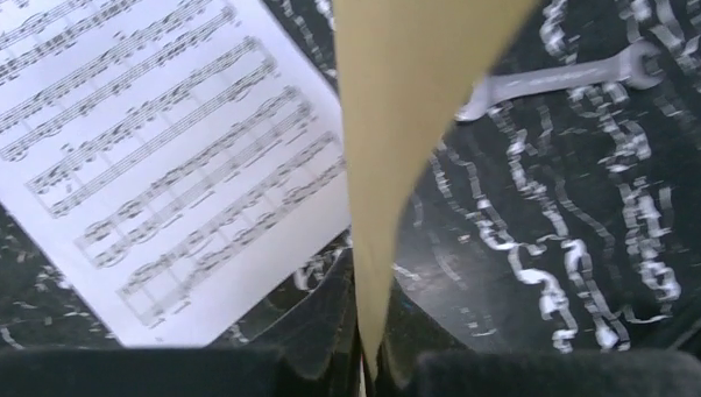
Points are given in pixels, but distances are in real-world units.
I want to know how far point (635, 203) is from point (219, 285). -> 35.3 centimetres
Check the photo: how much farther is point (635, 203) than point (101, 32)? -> 9.6 centimetres
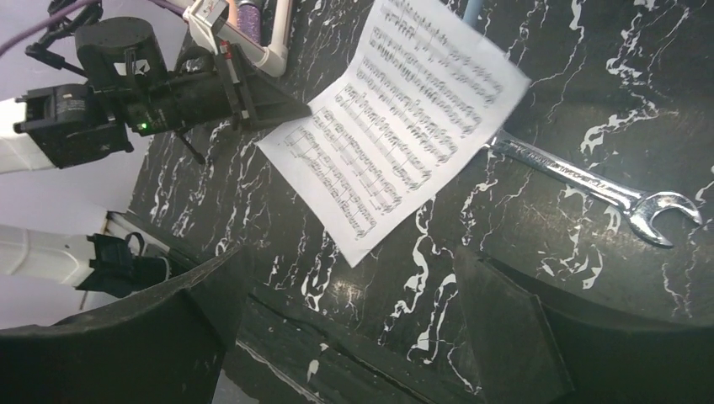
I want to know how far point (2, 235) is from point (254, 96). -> 37.2 centimetres
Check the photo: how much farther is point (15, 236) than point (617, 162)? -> 15.5 centimetres
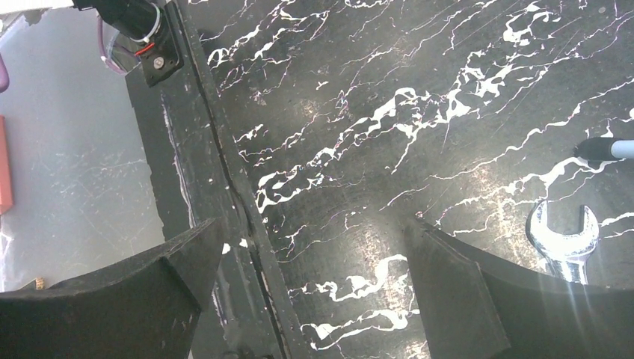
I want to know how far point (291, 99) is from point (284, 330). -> 26.4 centimetres
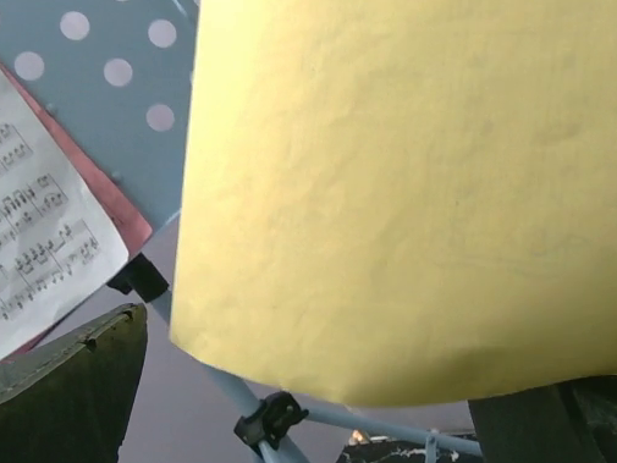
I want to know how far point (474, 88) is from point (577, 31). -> 1.6 centimetres
